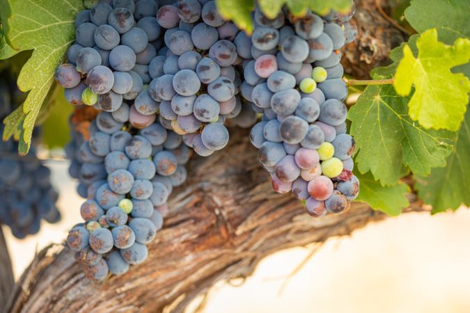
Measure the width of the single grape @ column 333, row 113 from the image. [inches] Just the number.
0.6

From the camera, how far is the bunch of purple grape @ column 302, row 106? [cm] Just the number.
41.6

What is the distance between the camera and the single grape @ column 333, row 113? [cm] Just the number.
42.0

